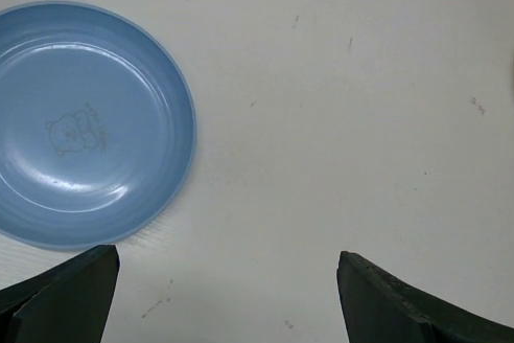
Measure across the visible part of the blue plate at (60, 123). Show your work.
Physical span ≈ 19.7 cm
Edge pixels: (60, 2), (60, 248)
Span in pixels = 248 - 2 = 246 px
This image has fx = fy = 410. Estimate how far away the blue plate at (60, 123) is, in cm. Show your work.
Depth = focal length × physical span / span in pixels = 410 × 19.7 / 246 = 32.8 cm
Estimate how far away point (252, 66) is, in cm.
39.4
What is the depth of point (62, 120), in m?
0.337
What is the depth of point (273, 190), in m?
0.389
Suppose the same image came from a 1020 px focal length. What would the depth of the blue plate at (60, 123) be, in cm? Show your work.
Depth = focal length × physical span / span in pixels = 1020 × 19.7 / 246 = 81.7 cm
